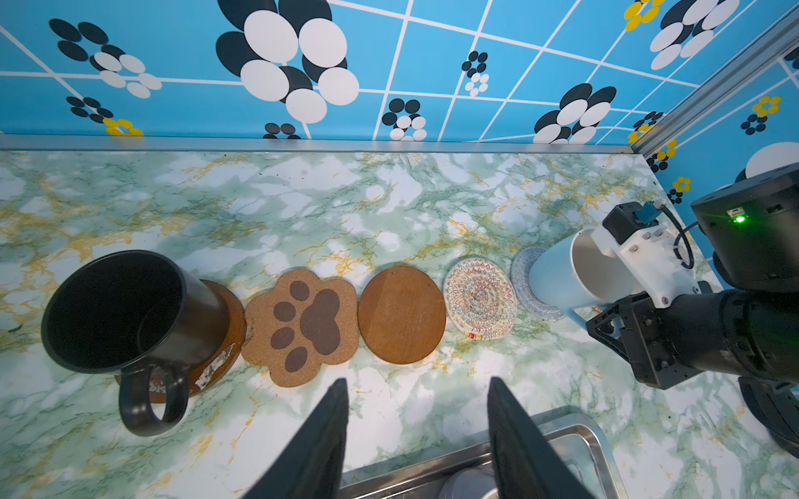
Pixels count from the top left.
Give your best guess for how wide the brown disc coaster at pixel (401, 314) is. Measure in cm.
11.0 cm
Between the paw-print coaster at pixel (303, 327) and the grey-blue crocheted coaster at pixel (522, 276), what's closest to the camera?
the paw-print coaster
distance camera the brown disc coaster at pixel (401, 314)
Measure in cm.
34.2 cm
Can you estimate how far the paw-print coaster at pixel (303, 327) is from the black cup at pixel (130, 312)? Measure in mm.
150 mm
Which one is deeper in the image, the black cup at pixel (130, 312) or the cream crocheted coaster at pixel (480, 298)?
the cream crocheted coaster
